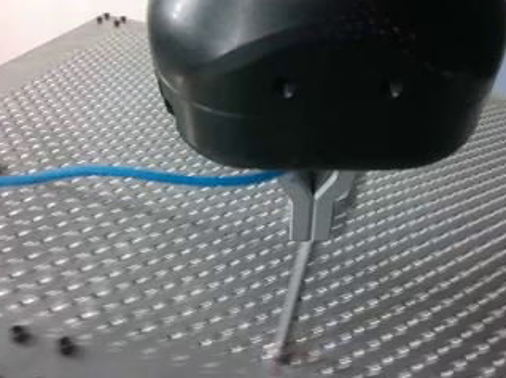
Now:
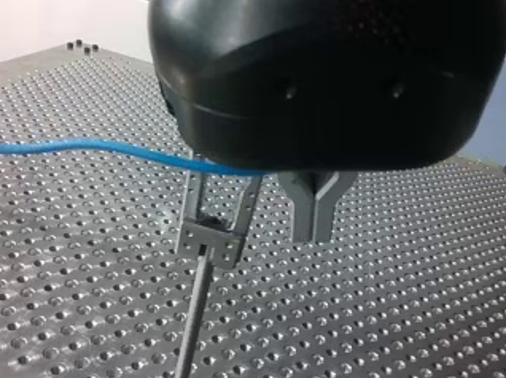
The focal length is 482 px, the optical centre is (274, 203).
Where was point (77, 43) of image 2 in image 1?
[105, 17]
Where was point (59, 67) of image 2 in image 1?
[96, 44]
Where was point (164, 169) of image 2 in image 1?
hidden
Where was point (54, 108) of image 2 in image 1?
[103, 87]
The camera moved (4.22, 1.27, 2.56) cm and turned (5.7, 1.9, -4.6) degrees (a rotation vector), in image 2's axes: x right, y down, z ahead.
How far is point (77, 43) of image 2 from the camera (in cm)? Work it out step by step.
In image 1: (105, 17)
Lens distortion: small
With the camera's turn undone = (105, 17) rotated by (-5.7, -1.9, 4.6) degrees = (106, 55)
Disparity in x = 106 - 77 = 29 px
Pixels from centre = 106 - 274 = -168 px
Depth = (focal length * move right - pixels from centre * move ahead) / disparity = (482 * 4.22 - (-168) * 2.56) / 29 = (2034.04 - (-430.08)) / 29 = 2464.12 / 29 = 85.0 cm
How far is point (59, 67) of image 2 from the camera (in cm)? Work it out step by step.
In image 1: (96, 44)
Lens distortion: small
With the camera's turn undone = (96, 44) rotated by (-5.7, -1.9, 4.6) degrees = (94, 80)
Disparity in x = 94 - 59 = 35 px
Pixels from centre = 94 - 274 = -180 px
Depth = (focal length * move right - pixels from centre * move ahead) / disparity = (482 * 4.22 - (-180) * 2.56) / 35 = (2034.04 - (-460.8)) / 35 = 2494.84 / 35 = 71.3 cm
